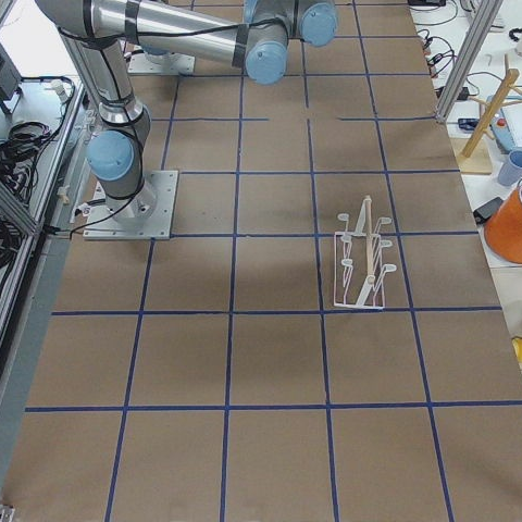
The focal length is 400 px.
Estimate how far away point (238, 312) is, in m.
1.061
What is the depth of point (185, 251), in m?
1.154
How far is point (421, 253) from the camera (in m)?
1.146
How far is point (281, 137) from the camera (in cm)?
137.7
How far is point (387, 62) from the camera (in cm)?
157.3
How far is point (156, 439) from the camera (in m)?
0.913
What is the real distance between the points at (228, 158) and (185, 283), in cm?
46.6
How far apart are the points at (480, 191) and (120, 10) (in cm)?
118.1
